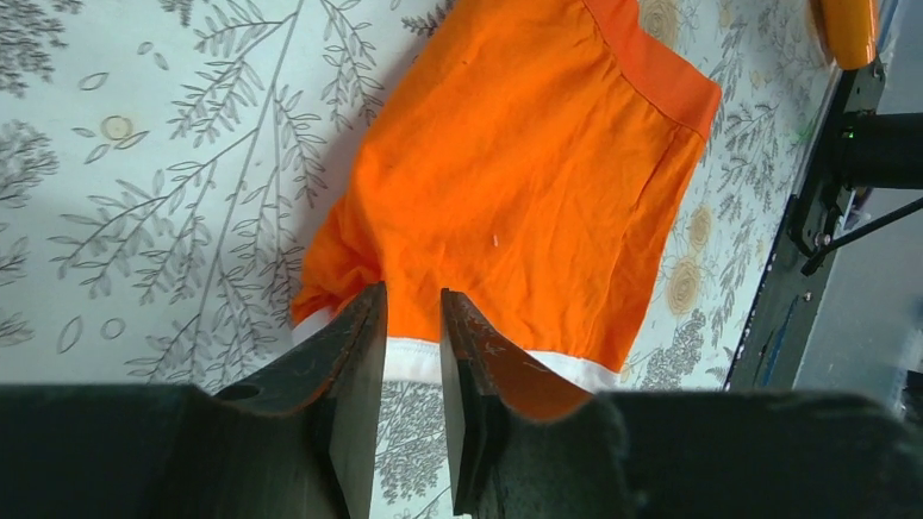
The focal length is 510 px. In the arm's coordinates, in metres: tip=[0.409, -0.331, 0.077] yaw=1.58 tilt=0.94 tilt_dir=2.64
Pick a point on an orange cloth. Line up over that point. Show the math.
Orange cloth: at (535, 141)
Spot straight below the gripper: (346, 280)
Error right in the image ≈ 0.091 m
Error up in the image ≈ 0.055 m
Image right, in the arm's axes = (cos(yaw), sin(yaw)) = (cos(1.58), sin(1.58)) = (-0.009, 1.000)
Image up, in the arm's axes = (-sin(yaw), cos(yaw)) = (-1.000, -0.009)
Move = error right * image right + error up * image up = 0.091 * (-0.009, 1.000) + 0.055 * (-1.000, -0.009) = (-0.056, 0.091) m
New position = tip + move = (0.409, -0.331) + (-0.056, 0.091) = (0.353, -0.240) m
Length of the move = sqrt((-0.056)^2 + 0.091^2) = 0.107 m
Lined up to begin with (within 0.02 m)? 0.107 >= 0.02, so no
